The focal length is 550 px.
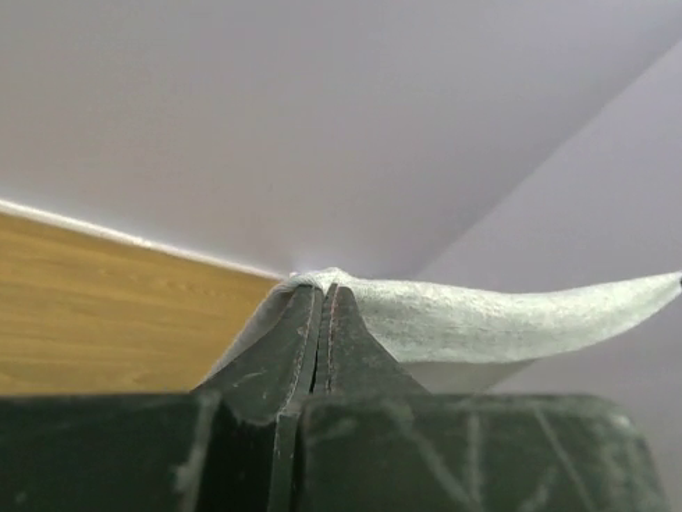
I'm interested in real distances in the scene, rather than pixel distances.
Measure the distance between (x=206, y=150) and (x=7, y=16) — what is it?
0.28 metres

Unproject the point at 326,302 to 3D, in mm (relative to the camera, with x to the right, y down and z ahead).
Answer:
(-3, 11, 126)

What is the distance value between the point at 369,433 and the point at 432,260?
1.12 metres

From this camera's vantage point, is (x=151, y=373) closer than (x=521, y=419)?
No

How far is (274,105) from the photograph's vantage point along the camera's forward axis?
29.23 inches

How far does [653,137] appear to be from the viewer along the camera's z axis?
860 mm

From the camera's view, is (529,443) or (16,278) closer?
(529,443)

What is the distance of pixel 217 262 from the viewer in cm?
95.1

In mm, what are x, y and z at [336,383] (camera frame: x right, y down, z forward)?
(-1, 19, 82)

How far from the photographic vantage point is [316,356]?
0.09 metres

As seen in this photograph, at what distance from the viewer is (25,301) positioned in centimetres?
68.4

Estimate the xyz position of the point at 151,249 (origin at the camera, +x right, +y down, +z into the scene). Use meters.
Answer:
(-0.303, -0.010, 0.872)

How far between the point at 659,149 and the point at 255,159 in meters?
0.64

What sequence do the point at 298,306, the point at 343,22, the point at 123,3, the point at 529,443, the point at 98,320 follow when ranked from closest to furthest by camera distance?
the point at 529,443, the point at 298,306, the point at 123,3, the point at 343,22, the point at 98,320

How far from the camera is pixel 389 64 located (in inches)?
29.06

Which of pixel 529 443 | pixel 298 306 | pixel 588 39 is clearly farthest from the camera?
pixel 588 39

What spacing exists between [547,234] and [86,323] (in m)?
0.76

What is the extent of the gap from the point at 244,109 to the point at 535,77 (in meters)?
0.45

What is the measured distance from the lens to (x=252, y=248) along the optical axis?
963 millimetres

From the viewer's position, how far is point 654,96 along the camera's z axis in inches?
34.21

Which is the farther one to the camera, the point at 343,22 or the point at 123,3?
the point at 343,22

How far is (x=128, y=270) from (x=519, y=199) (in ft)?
2.29

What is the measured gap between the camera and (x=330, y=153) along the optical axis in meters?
0.84
